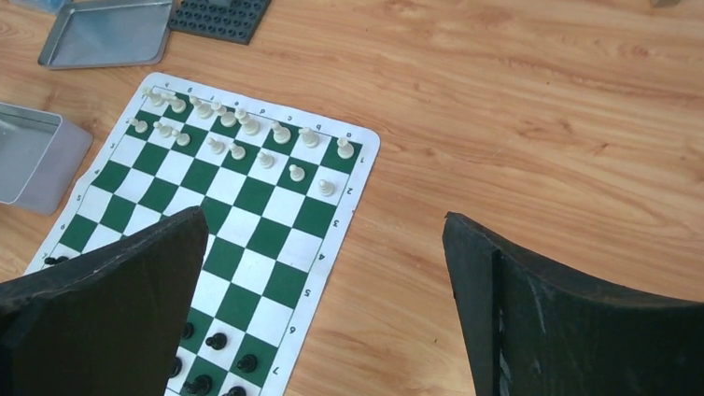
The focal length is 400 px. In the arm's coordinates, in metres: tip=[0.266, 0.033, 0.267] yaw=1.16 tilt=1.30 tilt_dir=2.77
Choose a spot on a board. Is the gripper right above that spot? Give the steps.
Board: pixel (278, 225)
Going straight down, the gripper lands at: (375, 296)
Offset right in the picture ≈ -0.099 m
Offset up in the picture ≈ 0.074 m
Picture right, in the arm's axes = (cos(yaw), sin(yaw)) = (cos(1.16), sin(1.16)) = (0.399, 0.917)
Picture up, in the arm's axes = (-sin(yaw), cos(yaw)) = (-0.917, 0.399)
Move = offset right × picture right + offset up × picture up = -0.099 × (0.399, 0.917) + 0.074 × (-0.917, 0.399) = (-0.107, -0.061) m
New position = tip + move = (0.266, 0.033) + (-0.107, -0.061) = (0.159, -0.028) m
Distance to move = √((-0.107)² + (-0.061)²) = 0.123 m
Lined up (within 0.02 m)? 0.123 ≥ 0.02, so no
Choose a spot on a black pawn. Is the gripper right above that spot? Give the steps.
Black pawn: pixel (248, 362)
Going straight down, the gripper lands at: (375, 296)
Offset right in the picture ≈ -0.119 m
Offset up in the picture ≈ -0.057 m
Picture right, in the arm's axes = (cos(yaw), sin(yaw)) = (cos(1.16), sin(1.16)) = (0.399, 0.917)
Picture up, in the arm's axes = (-sin(yaw), cos(yaw)) = (-0.917, 0.399)
Move = offset right × picture right + offset up × picture up = -0.119 × (0.399, 0.917) + (-0.057) × (-0.917, 0.399) = (0.005, -0.132) m
New position = tip + move = (0.266, 0.033) + (0.005, -0.132) = (0.271, -0.099) m
Distance to move = √(0.005² + (-0.132)²) = 0.132 m
Lined up (within 0.02 m)? 0.132 ≥ 0.02, so no
